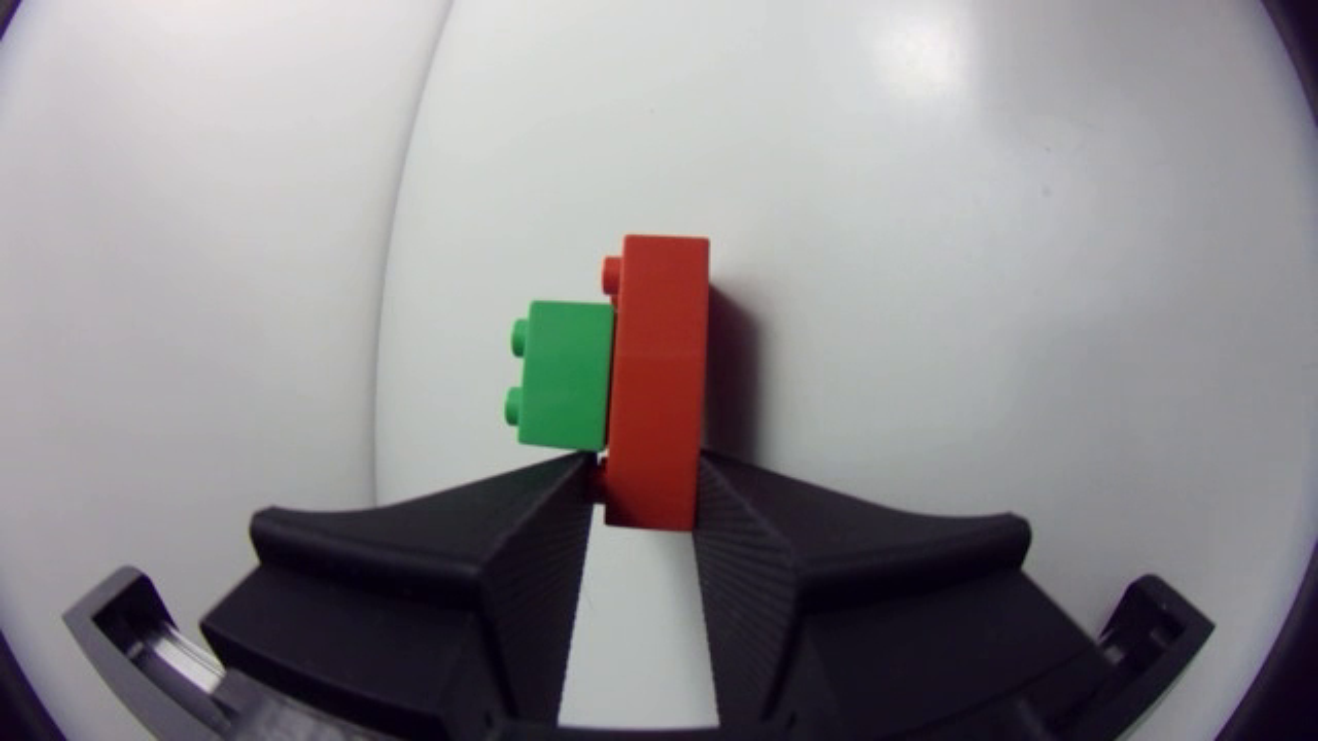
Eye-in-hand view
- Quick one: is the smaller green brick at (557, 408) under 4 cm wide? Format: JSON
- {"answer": true}
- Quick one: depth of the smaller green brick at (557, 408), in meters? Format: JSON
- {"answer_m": 0.113}
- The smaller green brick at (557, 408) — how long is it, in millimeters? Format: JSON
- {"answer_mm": 35}
